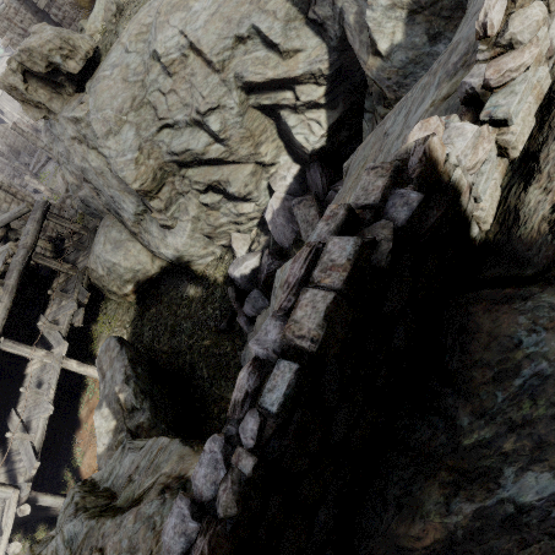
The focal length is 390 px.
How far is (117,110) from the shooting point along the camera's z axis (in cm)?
1102

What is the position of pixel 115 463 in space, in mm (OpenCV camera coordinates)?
(-1717, 1970, 3811)

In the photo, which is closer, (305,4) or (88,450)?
(305,4)

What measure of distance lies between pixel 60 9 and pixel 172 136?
67.0 feet

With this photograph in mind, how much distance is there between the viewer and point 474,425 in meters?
1.67

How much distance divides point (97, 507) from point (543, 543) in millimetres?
3101

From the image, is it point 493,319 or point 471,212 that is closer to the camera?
point 493,319

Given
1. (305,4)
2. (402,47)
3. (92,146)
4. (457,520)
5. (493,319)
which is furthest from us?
(92,146)

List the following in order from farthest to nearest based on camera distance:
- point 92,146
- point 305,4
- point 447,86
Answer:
point 92,146, point 305,4, point 447,86

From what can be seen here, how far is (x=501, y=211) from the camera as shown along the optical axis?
214 centimetres

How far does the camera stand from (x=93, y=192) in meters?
15.2

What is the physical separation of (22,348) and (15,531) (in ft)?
27.9

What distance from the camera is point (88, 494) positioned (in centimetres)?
336

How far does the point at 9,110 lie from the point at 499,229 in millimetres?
67221

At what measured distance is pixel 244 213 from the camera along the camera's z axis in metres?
11.4

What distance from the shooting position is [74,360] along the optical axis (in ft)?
45.6

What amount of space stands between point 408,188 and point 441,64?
2339 mm

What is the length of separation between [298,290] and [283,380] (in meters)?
0.33

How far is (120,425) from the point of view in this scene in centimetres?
820

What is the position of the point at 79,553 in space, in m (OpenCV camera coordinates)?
(-1.49, 2.07, 2.62)

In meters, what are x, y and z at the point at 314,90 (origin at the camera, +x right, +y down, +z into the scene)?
(0.70, -3.93, 8.90)

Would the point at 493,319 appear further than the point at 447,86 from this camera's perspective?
No

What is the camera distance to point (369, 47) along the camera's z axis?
699 cm
